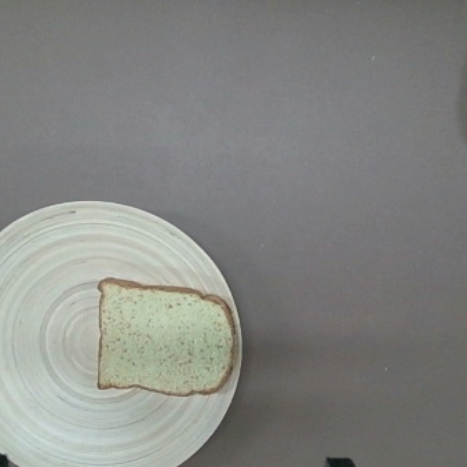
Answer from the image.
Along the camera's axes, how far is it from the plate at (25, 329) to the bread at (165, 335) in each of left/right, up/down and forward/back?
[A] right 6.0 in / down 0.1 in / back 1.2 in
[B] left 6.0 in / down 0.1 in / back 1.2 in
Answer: A
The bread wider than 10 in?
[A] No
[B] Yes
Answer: A
